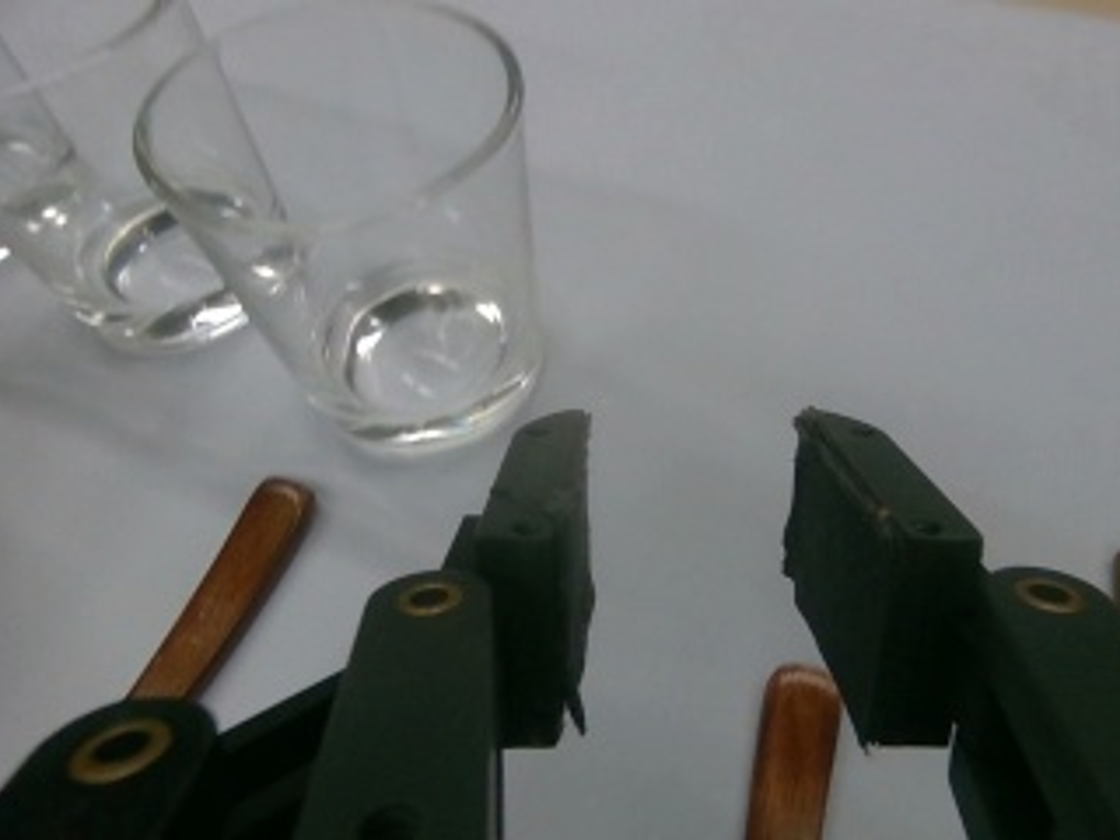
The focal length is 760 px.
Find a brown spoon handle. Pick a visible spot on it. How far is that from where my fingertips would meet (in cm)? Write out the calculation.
Where the fingertips would meet: at (683, 466), depth ≈ 11.2 cm
Brown spoon handle: at (264, 533), depth ≈ 17.9 cm
Forward = object depth − fingertip depth = 17.9 − 11.2 = 6.7 cm
Right of the fingertips ≈ -9.4 cm
Down from the fingertips ≈ 2.0 cm
Total distance = √(forward² + right² + down²) = √(6.7² + (-9.4)² + 2.0²) = 11.7 cm
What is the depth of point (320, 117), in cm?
17.6
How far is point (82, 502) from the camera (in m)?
0.193
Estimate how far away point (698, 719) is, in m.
0.162
